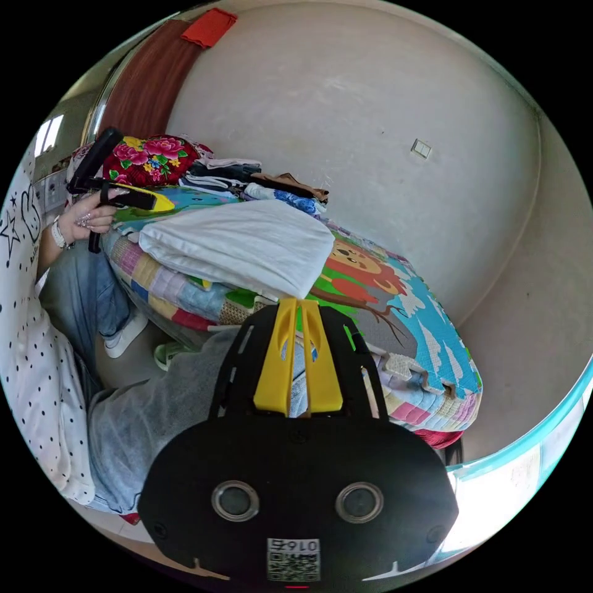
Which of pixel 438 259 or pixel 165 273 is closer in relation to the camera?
pixel 165 273

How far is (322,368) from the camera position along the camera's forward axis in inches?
2.84

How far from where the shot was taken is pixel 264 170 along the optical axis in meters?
1.068

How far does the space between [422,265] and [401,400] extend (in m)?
1.335

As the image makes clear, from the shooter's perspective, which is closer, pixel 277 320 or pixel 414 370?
pixel 277 320

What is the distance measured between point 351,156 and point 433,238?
843 millimetres

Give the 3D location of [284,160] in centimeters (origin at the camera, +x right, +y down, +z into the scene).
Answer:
(-10.8, -102.7, 100.6)

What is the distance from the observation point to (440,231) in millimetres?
990

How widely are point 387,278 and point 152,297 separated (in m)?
0.670

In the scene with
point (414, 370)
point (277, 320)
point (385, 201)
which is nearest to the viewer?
point (277, 320)

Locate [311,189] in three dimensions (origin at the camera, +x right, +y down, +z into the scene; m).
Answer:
(0.064, -0.593, 0.802)

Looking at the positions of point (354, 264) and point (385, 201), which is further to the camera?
point (385, 201)

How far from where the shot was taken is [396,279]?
23.42 inches

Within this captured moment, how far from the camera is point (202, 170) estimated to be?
746 millimetres

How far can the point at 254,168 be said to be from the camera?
90.2 cm

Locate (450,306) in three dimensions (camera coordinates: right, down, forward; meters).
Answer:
(1.435, 0.030, 1.286)

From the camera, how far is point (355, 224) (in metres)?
1.158

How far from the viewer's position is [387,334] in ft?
0.965

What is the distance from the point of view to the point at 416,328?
34.8 centimetres

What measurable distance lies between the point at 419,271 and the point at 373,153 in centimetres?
96.0

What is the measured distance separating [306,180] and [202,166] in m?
0.701

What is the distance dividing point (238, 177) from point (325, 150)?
62.6cm

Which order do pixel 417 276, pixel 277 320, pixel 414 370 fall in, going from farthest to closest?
pixel 417 276, pixel 414 370, pixel 277 320
